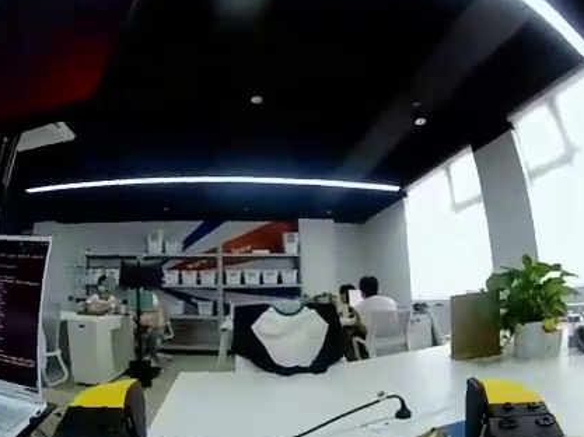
Question: By what amount is the surface at (151, 384) deeper than the surface at (503, 420)?
Answer: About 2.65m.

Question: Note to self: check how much farther the surface at (104, 223) is from the camera than the surface at (377, 426).
Answer: About 4.70m.

Question: Measure the surface at (275, 174) to the surface at (151, 384), straight line.
Answer: About 3.23m.

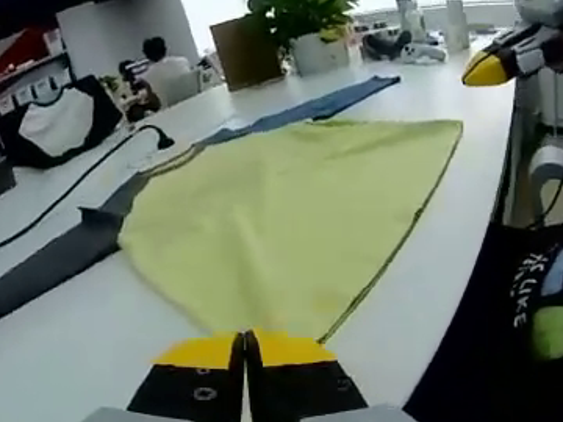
Question: Note to self: check how much farther the yellow garment at pixel (293, 211) is from the camera than the surface at (398, 338).
Answer: About 0.14m.

Question: Measure the yellow garment at pixel (293, 211) to the surface at (85, 236), straight line.
Answer: About 0.27m.

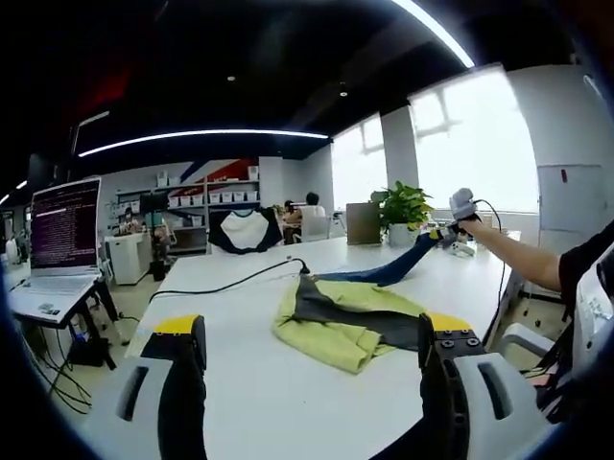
Question: Note to self: check how much farther the surface at (386, 240) is from the camera than the white tabletop at pixel (249, 383).
Answer: About 1.08m.

Question: Measure the white tabletop at pixel (249, 383) to the garment at pixel (350, 321), straight line.
Answer: About 0.23m.

